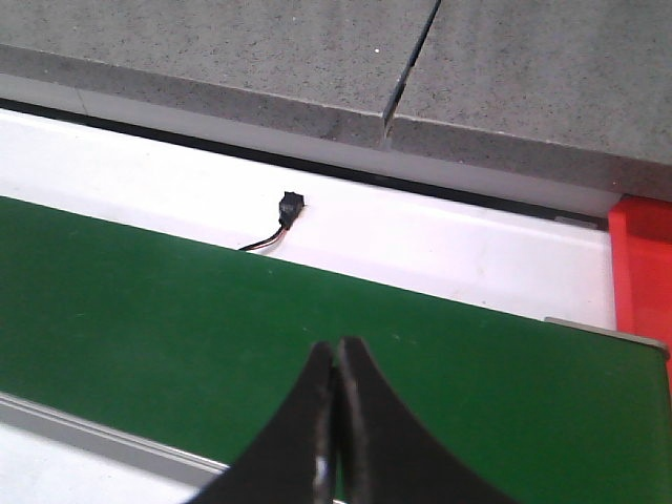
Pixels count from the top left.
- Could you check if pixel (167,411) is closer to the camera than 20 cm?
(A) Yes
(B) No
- B
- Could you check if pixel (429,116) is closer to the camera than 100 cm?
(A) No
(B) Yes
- B
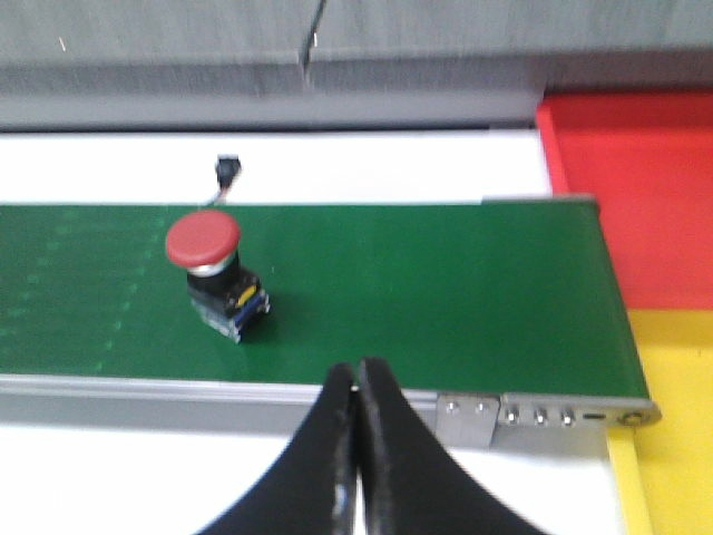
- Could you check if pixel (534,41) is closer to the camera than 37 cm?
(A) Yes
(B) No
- B
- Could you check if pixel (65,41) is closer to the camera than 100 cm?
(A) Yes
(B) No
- A
